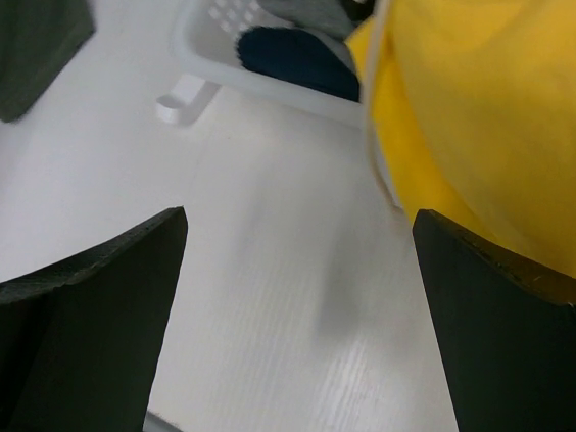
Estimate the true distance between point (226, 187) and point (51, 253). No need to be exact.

19 centimeters

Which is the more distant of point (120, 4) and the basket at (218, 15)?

point (120, 4)

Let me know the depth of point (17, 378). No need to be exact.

7 centimeters

